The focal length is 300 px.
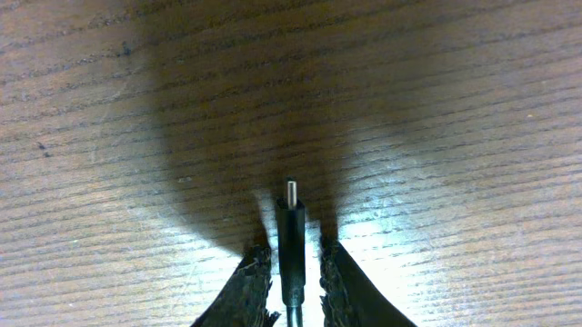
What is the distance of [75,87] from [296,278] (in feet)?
0.258

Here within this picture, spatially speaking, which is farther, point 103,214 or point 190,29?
point 103,214

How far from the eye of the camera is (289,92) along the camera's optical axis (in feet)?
0.245

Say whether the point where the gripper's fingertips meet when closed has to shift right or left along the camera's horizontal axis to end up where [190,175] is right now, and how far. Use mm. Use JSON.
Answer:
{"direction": "left", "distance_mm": 28}

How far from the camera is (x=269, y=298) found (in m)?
0.104

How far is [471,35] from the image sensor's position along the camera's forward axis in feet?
0.225

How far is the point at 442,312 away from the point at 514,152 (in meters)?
0.064

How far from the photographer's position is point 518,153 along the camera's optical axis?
81mm

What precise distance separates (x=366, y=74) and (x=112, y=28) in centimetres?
6.2

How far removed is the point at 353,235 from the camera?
93 millimetres

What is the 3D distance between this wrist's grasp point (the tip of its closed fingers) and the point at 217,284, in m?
0.026

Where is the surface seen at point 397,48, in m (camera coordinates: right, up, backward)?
(0.026, 0.027, -0.070)

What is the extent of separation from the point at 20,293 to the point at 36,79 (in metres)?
0.081

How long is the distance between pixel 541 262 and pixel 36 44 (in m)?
0.159

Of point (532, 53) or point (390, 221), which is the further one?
point (390, 221)

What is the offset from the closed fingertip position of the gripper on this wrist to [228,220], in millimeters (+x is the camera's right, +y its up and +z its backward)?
(-18, 17, 4)

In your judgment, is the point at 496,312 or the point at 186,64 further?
the point at 496,312

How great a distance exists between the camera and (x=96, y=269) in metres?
0.099

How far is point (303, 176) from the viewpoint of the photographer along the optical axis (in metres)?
0.084

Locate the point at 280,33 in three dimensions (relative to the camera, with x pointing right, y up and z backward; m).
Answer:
(-0.002, 0.030, -0.069)

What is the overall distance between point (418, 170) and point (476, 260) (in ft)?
0.136

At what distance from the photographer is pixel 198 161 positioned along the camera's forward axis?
8.3cm

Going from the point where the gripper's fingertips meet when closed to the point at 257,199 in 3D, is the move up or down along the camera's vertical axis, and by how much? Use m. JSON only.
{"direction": "up", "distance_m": 0.024}

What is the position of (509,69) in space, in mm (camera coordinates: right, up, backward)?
(54, 23, -72)

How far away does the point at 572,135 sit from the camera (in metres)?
0.079
